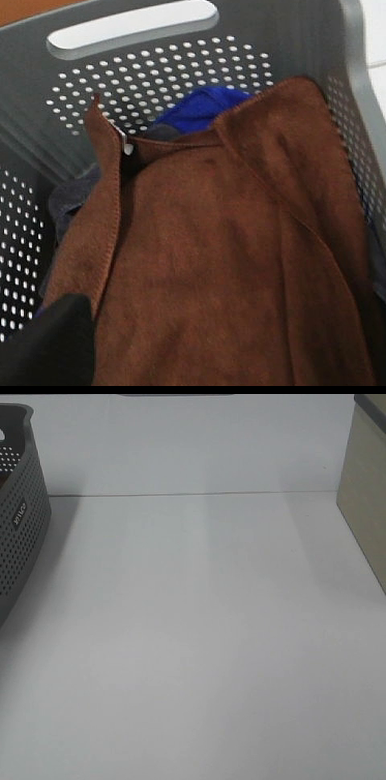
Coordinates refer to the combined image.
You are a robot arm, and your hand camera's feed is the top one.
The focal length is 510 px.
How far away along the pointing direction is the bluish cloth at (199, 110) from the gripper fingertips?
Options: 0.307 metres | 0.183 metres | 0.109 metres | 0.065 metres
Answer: 0.307 metres
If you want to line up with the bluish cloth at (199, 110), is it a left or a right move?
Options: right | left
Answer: left
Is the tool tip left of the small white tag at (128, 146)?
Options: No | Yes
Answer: No
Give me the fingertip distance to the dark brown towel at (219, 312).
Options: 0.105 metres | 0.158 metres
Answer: 0.158 metres
